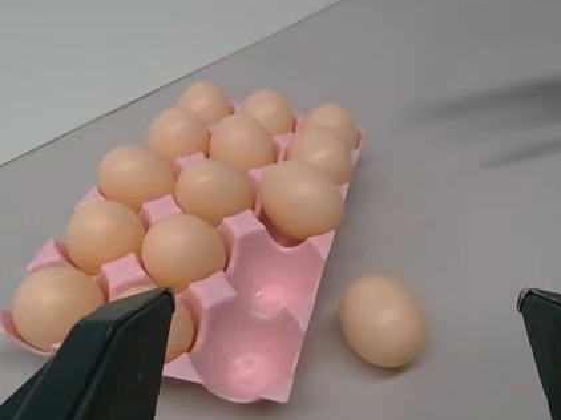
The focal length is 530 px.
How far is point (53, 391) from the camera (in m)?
0.065
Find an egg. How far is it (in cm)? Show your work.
Pixel: (382, 318)
Endpoints: (348, 288), (417, 356)
Size in the image = √((417 − 348)² + (356 − 288)²) = 97 px
Actual size ≈ 4.4 cm
Distance from the camera = focal length × actual size / size in the image = 530 × 4.4 / 97 = 24.0 cm
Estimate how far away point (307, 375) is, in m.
0.238
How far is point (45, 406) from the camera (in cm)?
6.3
